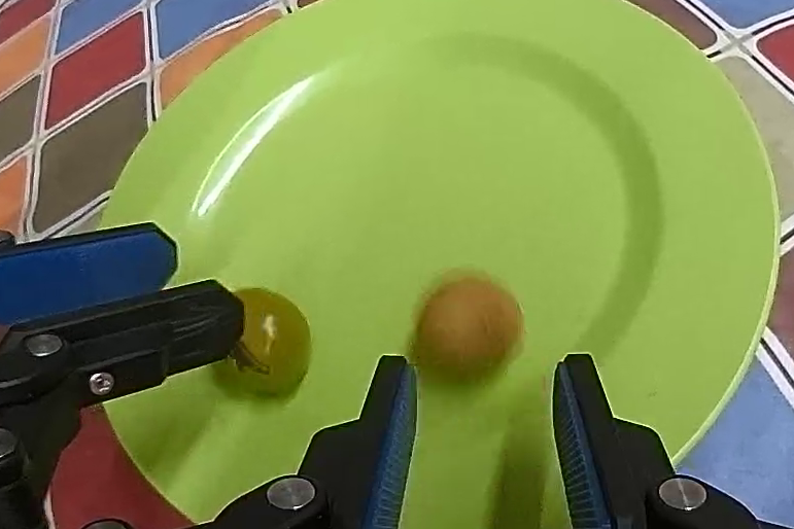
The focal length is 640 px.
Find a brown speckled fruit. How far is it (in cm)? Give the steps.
Pixel: (472, 322)
Endpoints: (459, 381), (479, 275)
Size in the image = √((479 − 459)² + (381 − 275)²) = 108 px
Physical size ≈ 2.8 cm
Depth = focal length × physical size / size in the image = 640 × 2.8 / 108 = 16.6 cm
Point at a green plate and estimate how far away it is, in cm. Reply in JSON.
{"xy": [517, 128], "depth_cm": 21.3}
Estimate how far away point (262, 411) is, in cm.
16.1
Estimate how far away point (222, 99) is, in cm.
23.0
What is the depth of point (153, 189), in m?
0.208
